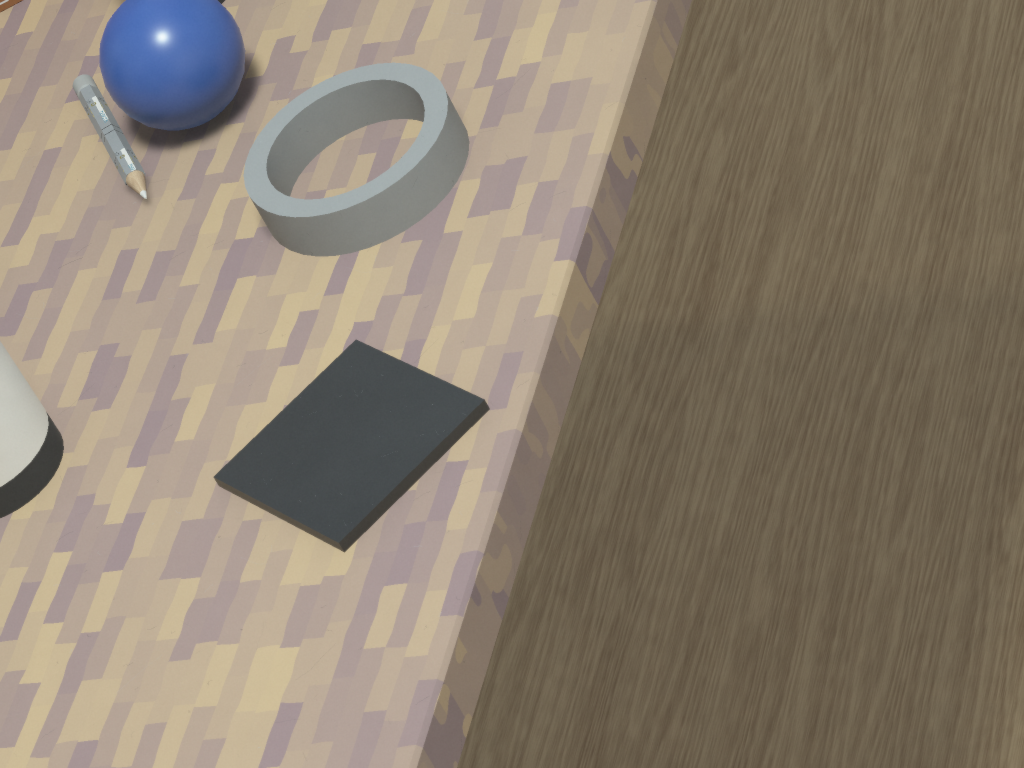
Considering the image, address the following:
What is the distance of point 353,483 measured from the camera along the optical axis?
1.740 m

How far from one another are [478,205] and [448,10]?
14.9cm

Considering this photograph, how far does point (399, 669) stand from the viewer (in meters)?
1.658

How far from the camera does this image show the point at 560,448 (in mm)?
3129

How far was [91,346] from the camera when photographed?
188.8cm

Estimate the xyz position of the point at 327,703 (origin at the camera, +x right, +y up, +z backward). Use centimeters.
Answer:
(-7.1, -12.4, -166.0)

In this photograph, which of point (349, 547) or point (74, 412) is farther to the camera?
point (74, 412)

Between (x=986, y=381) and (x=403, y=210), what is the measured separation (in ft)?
3.972

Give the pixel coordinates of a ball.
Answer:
(172, 61)

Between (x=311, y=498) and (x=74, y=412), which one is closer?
(x=311, y=498)

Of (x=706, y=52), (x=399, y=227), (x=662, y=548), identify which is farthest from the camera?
(x=706, y=52)

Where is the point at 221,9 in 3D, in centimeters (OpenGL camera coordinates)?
(-13.2, 17.0, -195.2)

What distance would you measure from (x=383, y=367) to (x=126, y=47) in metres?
0.241

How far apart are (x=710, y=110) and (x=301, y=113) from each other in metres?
1.460

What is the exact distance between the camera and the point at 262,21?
201.8 centimetres

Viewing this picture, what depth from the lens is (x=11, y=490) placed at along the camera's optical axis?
181.9cm

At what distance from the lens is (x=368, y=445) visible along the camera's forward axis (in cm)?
175.3

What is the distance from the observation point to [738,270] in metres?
3.193
